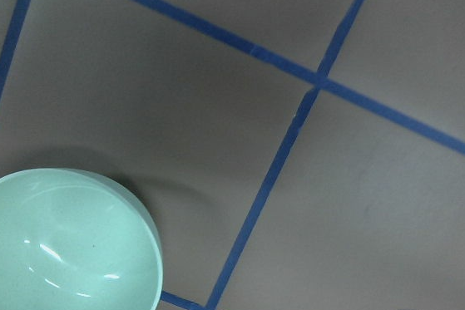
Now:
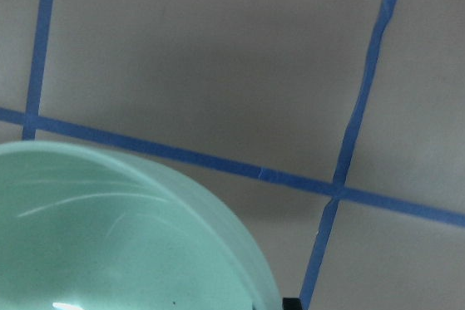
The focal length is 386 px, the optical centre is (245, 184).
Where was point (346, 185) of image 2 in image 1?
[328, 77]
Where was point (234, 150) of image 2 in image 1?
[232, 21]
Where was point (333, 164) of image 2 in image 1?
[321, 54]
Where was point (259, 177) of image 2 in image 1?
[251, 53]
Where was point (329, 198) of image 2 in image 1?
[311, 86]
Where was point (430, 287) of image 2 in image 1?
[383, 186]
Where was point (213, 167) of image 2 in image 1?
[210, 34]
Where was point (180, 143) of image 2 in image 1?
[182, 4]
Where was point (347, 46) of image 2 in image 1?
out of view
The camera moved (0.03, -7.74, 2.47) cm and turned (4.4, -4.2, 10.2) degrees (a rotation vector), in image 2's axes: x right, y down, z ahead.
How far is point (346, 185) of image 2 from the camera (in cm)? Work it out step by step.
Match in image 1: (328, 77)
Lens distortion: small
With the camera's turn undone = (328, 77) rotated by (-4.4, 4.2, -10.2) degrees = (338, 91)
Parallax in y = 91 - 185 = -94 px
Pixels from centre = 91 - 184 = -93 px
Depth = (focal length × move down - pixels from centre × move ahead) / parallax = (386 × (-7.74) - (-93) × 2.47) / (-94) = (-2987.64 - (-229.71)) / (-94) = -2757.93 / (-94) = 29.3 cm
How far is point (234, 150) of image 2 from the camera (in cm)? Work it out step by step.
Match in image 1: (232, 21)
Lens distortion: small
With the camera's turn undone = (232, 21) rotated by (-4.4, 4.2, -10.2) degrees = (235, 57)
Parallax in y = 57 - 150 = -93 px
Pixels from centre = 57 - 184 = -127 px
Depth = (focal length × move down - pixels from centre × move ahead) / parallax = (386 × (-7.74) - (-127) × 2.47) / (-93) = (-2987.64 - (-313.69)) / (-93) = -2673.95 / (-93) = 28.8 cm
